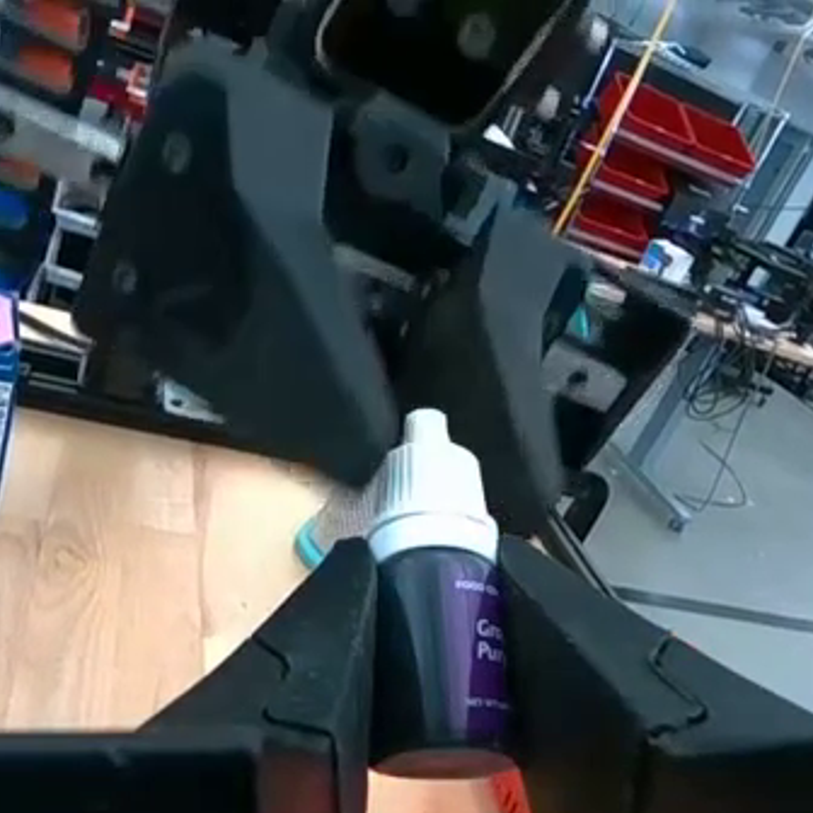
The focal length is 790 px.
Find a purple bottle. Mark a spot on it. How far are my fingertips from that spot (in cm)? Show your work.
Where the fingertips would meet: pixel (429, 571), depth ≈ 10.9 cm
Purple bottle: pixel (439, 632), depth ≈ 9.5 cm
Ahead = object depth - fingertip depth = 9.5 - 10.9 = -1.4 cm
Right of the fingertips ≈ 0.0 cm
Down from the fingertips ≈ 0.5 cm
Distance = √(ahead² + right² + down²) = √((-1.4)² + 0.0² + 0.5²) = 1.5 cm
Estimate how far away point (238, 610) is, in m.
0.465
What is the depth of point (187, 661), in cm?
41.8
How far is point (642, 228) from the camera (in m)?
4.351
